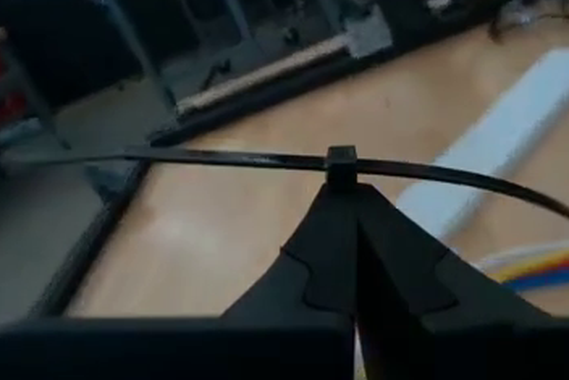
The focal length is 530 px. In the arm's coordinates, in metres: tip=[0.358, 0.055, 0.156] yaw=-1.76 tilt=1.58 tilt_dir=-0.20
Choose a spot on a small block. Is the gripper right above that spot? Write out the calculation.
Small block: at (340, 159)
Going straight down, the gripper lands at: (357, 207)
Error right in the picture: about 0.001 m
Error up in the picture: about 0.001 m
Picture right, in the arm's axes = (cos(yaw), sin(yaw)) = (cos(-1.76), sin(-1.76)) = (-0.188, -0.982)
Picture up, in the arm's axes = (-sin(yaw), cos(yaw)) = (0.982, -0.188)
Move = error right * picture right + error up * picture up = 0.001 * (-0.188, -0.982) + 0.001 * (0.982, -0.188) = (0.001, -0.001) m
New position = tip + move = (0.358, 0.055) + (0.001, -0.001) = (0.359, 0.054) m
Distance to move = sqrt(0.001^2 + (-0.001)^2) = 0.001 m
Lined up (within 0.02 m)? 0.001 < 0.02, so yes
